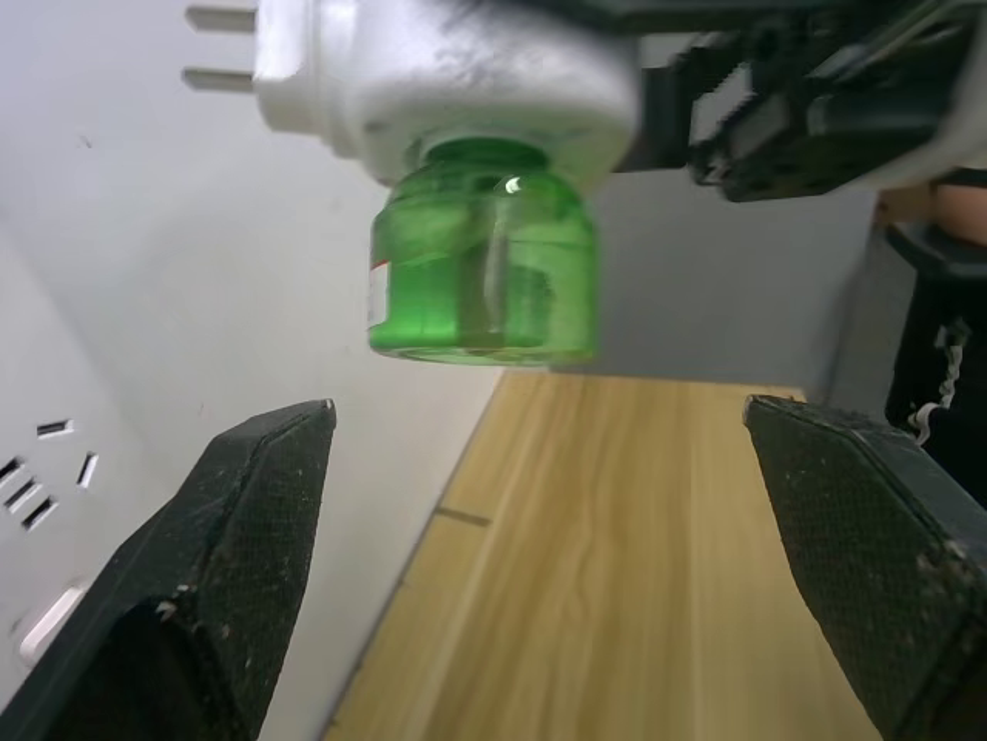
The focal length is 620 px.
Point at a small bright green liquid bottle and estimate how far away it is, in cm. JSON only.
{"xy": [485, 240], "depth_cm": 9.6}
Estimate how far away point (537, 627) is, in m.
0.372
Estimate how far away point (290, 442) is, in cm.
8.3
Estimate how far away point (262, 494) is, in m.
0.073
